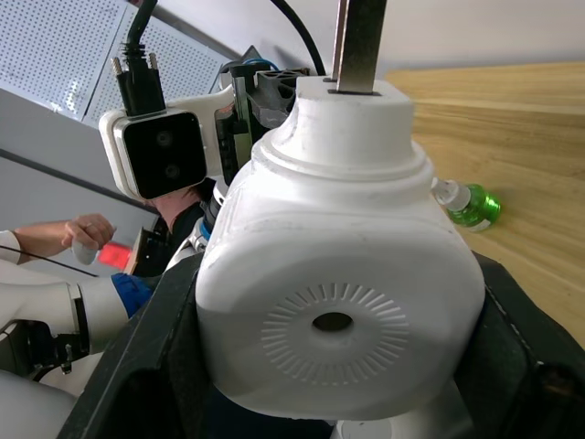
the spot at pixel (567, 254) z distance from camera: 0.283 metres
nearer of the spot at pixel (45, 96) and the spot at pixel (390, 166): the spot at pixel (390, 166)
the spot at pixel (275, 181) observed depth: 0.069 metres
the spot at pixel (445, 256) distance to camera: 0.063 metres
